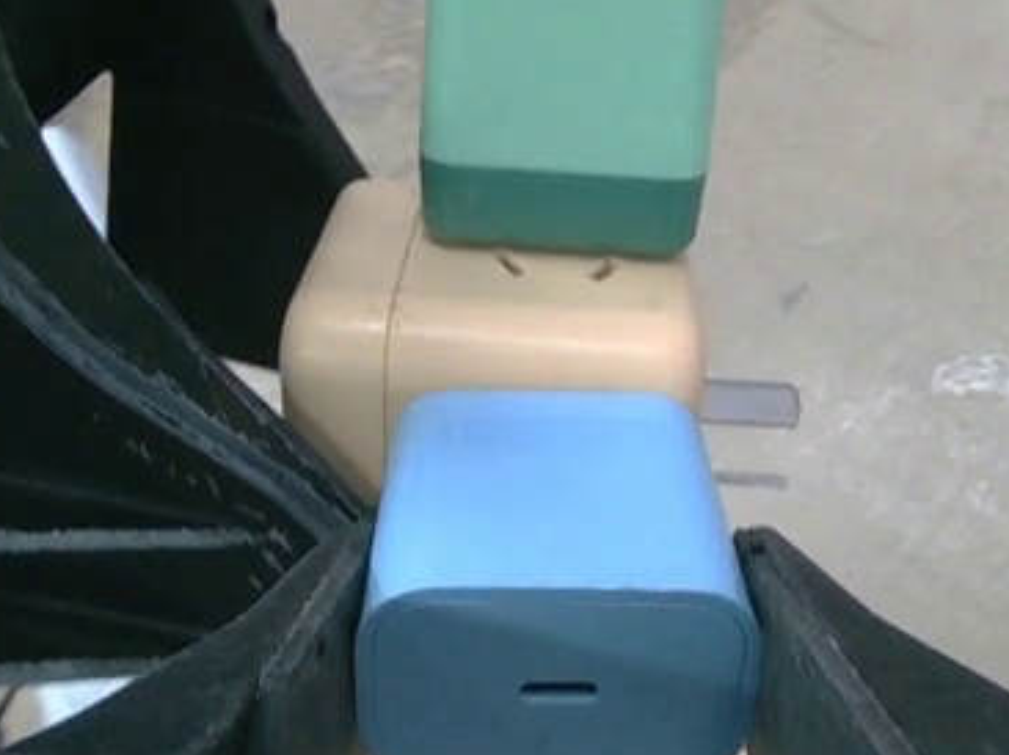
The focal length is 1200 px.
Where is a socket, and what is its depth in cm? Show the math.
Pixel: (478, 332)
Edges: (280, 362), (661, 259)
Span in the image = sqrt((661 - 280)**2 + (362 - 259)**2) = 395 px
Actual span ~ 5.5 cm
Distance from the camera = focal length * actual span / span in the image = 1200 * 5.5 / 395 = 16.7 cm
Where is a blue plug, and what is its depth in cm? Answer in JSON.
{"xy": [561, 580], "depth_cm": 12.0}
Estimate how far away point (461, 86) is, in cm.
16.2
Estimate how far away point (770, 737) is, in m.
0.12
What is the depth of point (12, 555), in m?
0.15
